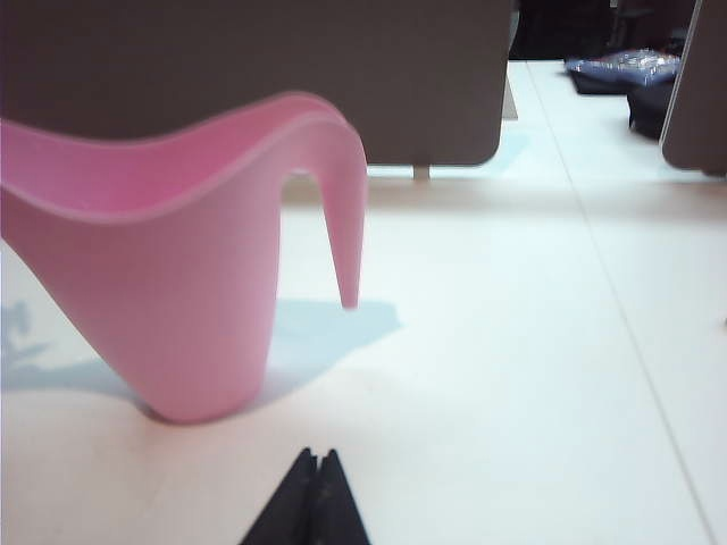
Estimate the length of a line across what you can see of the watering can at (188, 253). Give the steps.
Actual size ~ 20.5 cm
Edge pixels: (177, 132), (205, 419)
Apparent size = sqrt((205 - 177)**2 + (419 - 132)**2) = 288 px
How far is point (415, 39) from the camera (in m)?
0.62
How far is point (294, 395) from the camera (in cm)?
39.8
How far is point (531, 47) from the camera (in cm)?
262.3
